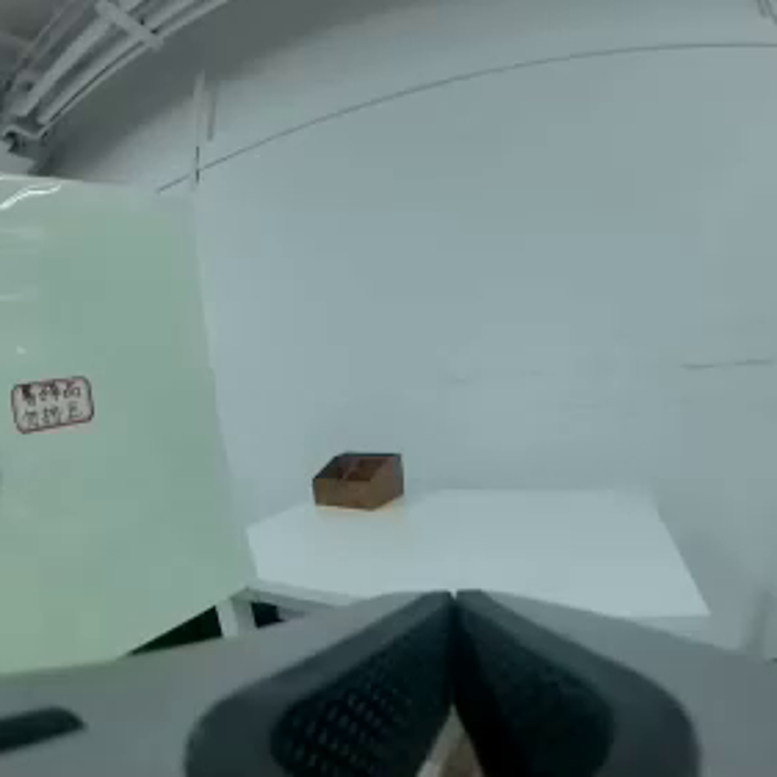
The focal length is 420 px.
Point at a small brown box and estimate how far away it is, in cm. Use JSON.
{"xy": [358, 482], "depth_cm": 107.3}
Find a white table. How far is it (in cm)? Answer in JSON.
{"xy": [479, 548], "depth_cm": 74.4}
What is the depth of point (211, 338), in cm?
170.8
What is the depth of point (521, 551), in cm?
71.2
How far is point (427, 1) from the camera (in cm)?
135.0
